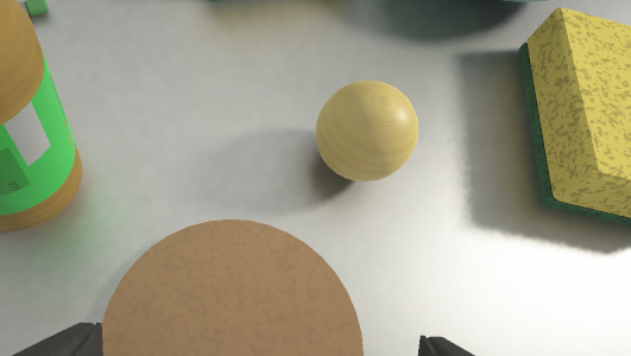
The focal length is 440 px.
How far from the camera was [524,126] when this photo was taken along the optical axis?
257 mm

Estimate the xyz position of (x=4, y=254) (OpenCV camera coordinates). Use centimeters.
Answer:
(-11.5, 2.8, 14.9)

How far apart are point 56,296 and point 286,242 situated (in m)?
0.089

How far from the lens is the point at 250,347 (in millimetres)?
156

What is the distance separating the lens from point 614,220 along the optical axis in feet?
0.774

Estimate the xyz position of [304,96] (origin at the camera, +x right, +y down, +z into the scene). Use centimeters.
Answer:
(-0.7, -4.0, 22.5)

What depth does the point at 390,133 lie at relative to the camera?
176 mm

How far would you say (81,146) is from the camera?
17.8 centimetres

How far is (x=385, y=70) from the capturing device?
0.249 metres

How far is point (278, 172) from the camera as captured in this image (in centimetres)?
20.0

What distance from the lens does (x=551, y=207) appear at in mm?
231
